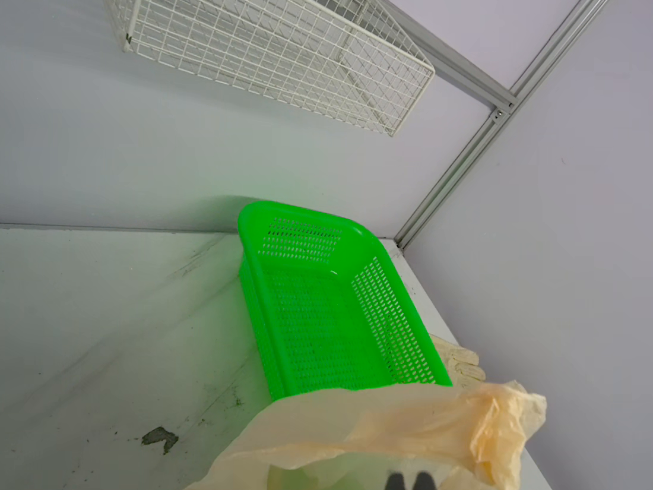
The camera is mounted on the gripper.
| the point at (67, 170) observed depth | 543 millimeters. |
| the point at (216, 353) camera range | 544 millimeters. |
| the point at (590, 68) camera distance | 681 millimeters. |
